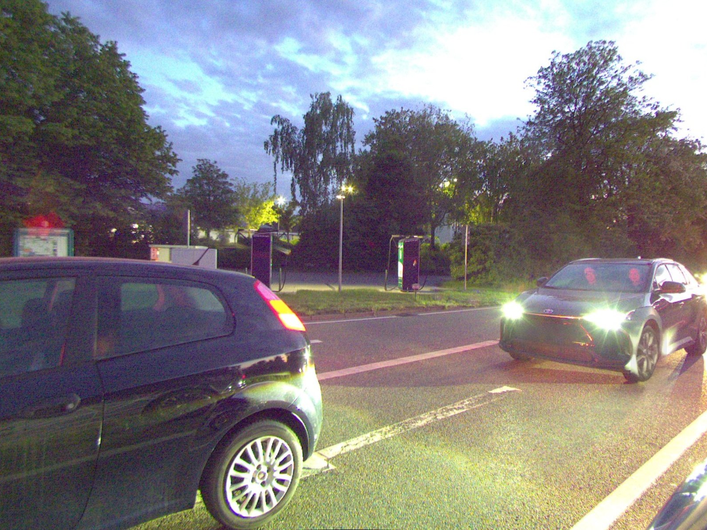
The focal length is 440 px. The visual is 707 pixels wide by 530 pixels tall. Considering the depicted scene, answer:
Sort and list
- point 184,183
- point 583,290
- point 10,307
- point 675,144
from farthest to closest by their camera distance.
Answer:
point 184,183 → point 675,144 → point 583,290 → point 10,307

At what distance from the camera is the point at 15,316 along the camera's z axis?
2030mm

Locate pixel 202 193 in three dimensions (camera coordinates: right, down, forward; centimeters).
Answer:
(-1524, -694, 4410)

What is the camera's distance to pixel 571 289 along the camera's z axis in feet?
21.4

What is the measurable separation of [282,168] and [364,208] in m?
8.28

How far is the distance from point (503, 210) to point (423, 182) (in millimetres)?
23448

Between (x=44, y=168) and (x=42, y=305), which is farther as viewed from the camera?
(x=44, y=168)

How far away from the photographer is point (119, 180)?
21.4 meters

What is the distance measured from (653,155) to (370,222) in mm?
23456

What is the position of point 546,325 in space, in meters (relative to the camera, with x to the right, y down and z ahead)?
(2.59, 0.79, 5.93)

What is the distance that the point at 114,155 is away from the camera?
63.7ft

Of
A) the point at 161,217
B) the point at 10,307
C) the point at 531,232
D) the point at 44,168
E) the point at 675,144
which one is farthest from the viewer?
the point at 675,144

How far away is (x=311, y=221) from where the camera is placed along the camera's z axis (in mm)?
34720

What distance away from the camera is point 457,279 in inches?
955

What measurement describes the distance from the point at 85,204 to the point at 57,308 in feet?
66.9

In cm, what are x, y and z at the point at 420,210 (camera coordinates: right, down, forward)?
(567, -442, 3672)

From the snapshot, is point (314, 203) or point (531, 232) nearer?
point (531, 232)

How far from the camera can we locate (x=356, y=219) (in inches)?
1438

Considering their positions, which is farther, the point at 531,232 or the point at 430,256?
the point at 430,256

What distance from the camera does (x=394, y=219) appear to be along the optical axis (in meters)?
35.3

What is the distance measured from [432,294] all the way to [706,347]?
10.3 m

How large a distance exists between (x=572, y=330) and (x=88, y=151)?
70.2 ft

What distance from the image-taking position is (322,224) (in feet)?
116
